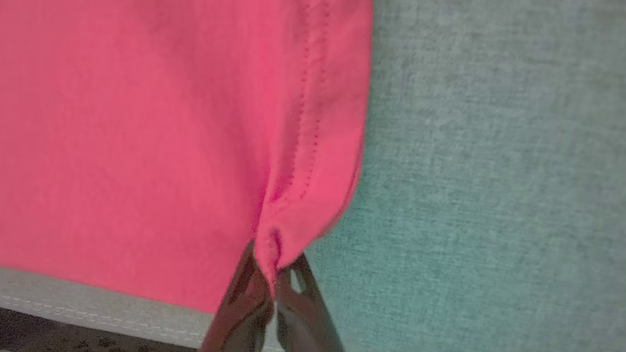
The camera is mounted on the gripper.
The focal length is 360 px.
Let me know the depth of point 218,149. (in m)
0.116
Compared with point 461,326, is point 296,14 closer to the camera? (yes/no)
yes
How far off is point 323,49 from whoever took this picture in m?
0.105
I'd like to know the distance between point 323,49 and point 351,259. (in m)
0.067
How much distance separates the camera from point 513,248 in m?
0.118
